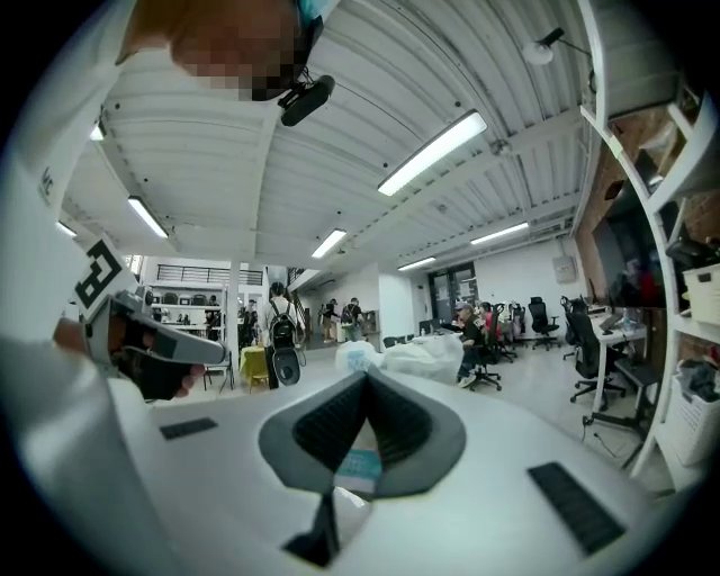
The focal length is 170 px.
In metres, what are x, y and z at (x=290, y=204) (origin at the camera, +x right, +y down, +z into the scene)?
(-1.155, -1.252, 2.307)

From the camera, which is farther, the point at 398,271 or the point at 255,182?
the point at 398,271

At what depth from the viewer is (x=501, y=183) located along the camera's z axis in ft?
6.29

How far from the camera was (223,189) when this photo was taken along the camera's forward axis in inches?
66.70

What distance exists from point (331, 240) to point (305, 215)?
24.56 inches

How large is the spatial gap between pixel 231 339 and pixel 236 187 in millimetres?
3254

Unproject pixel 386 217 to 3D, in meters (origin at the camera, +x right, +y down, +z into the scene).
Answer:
(0.345, -1.196, 2.816)

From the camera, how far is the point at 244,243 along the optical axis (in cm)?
326.7

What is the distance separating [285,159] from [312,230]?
1.67 meters

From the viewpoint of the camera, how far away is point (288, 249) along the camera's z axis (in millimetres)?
3884

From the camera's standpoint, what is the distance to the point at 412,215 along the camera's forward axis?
2901mm

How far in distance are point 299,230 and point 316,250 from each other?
0.54 meters

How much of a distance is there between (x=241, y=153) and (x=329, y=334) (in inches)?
193.73

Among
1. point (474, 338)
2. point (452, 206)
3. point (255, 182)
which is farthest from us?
point (452, 206)

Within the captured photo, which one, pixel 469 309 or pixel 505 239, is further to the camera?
pixel 505 239

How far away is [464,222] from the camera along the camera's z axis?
3.11 metres

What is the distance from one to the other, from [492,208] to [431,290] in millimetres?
3089

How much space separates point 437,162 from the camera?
1.70 metres

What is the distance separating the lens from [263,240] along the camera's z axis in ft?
10.81

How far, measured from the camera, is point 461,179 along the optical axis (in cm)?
172.6

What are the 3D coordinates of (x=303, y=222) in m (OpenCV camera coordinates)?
(-1.144, -1.158, 2.841)

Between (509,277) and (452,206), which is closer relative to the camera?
(452,206)

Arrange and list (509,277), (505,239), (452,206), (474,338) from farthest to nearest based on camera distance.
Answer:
(509,277) > (505,239) > (452,206) > (474,338)
